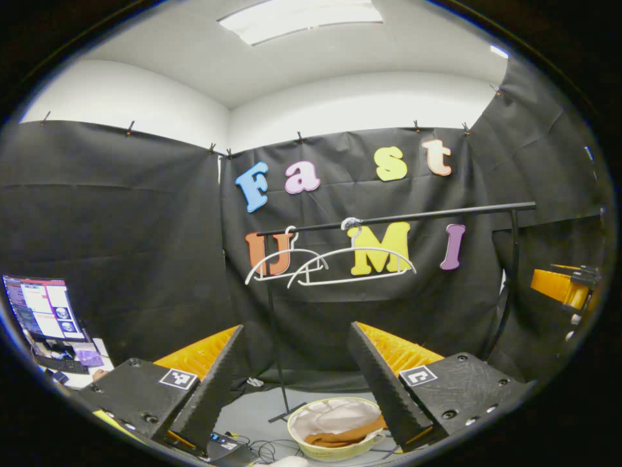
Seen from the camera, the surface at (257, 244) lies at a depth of 1.220 m.
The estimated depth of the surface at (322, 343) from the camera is 1.066 m.
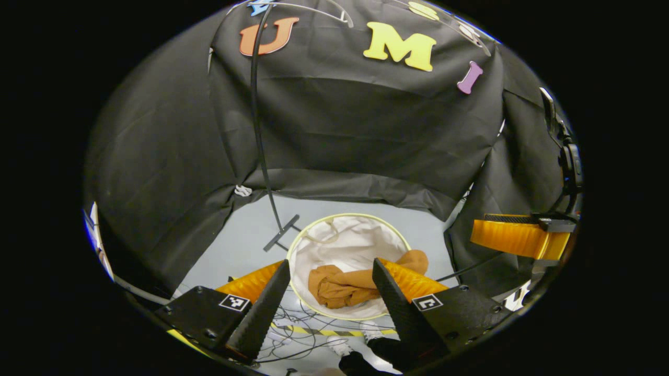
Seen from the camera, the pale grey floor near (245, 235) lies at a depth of 0.997 m.
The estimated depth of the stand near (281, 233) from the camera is 1.039 m.
